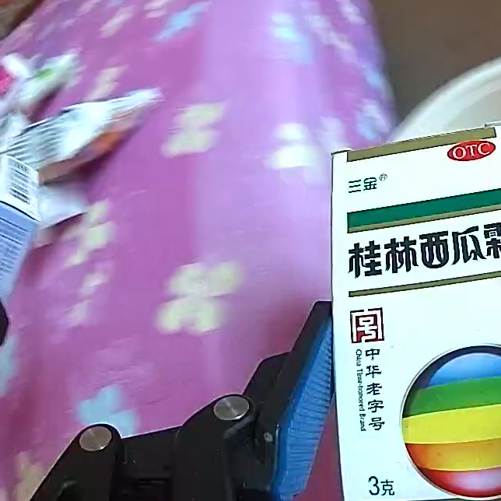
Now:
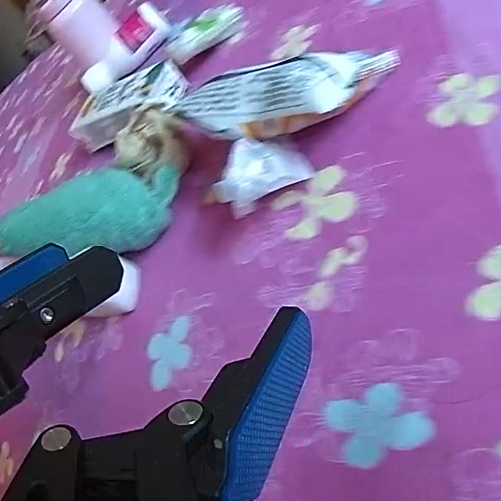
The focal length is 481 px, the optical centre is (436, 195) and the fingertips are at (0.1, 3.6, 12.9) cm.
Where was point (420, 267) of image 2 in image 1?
[137, 285]
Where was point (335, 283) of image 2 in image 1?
[90, 302]
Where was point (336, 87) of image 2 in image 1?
[83, 134]
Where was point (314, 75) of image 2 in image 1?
[72, 125]
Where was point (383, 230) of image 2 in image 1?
[121, 254]
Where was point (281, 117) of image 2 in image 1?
[48, 165]
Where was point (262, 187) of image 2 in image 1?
[47, 223]
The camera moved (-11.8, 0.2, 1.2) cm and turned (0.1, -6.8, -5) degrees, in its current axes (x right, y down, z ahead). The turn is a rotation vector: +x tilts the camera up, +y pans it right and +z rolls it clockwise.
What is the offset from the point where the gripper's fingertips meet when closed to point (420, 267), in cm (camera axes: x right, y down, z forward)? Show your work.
Same point in image 1: (137, 285)
Lens distortion: too large to triangulate
Depth by eye ≈ 20.5 cm
Right of the camera = (x - centre x) × depth / focal length = (420 - 436) × 20.5 / 481 = -0.7 cm
Down from the camera = (y - centre y) × depth / focal length = (267 - 195) × 20.5 / 481 = 3.1 cm
Offset = (right, down, depth) - fingertips = (-0.7, 3.1, 20.5) - (0.1, 3.6, 12.9) = (-0.8, -0.5, 7.6) cm
Between the fingers? no
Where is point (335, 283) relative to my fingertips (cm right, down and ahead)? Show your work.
Same point in image 1: (90, 302)
Lens distortion: too large to triangulate
Depth by eye ≈ 21.3 cm
Right of the camera ≈ -4.6 cm
Down from the camera ≈ 4.0 cm
Offset = (right, down, depth) - fingertips = (-4.6, 4.0, 21.3) - (0.1, 3.6, 12.9) = (-4.7, 0.4, 8.4) cm
Between the fingers? no
